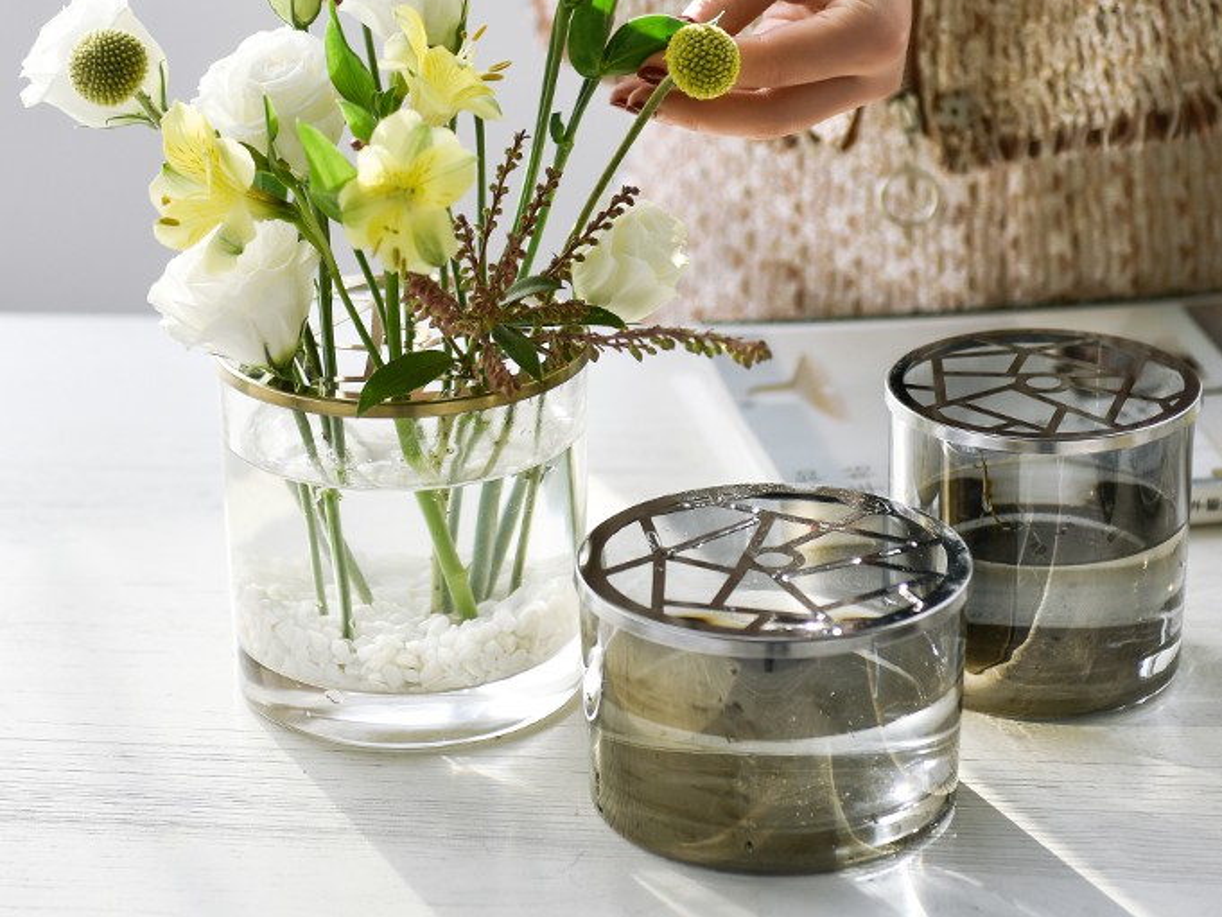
How long does the metal mesh lid @ (x=768, y=567) measure from end to end (mm)?
Answer:
143
Do you know how wide the clear glass vase @ (x=404, y=560) is (mm)?
Answer:
136
Give me a length estimate for the gold rim of vase @ (x=395, y=408). [mm]
Answer:
132
What is the direct line distance between the flower arrangement @ (x=402, y=239) and the gold rim of vase @ (x=395, y=408) (mm)?
Answer:
92
what depth is the flower arrangement @ (x=402, y=239) at
[mm]
Answer:
955
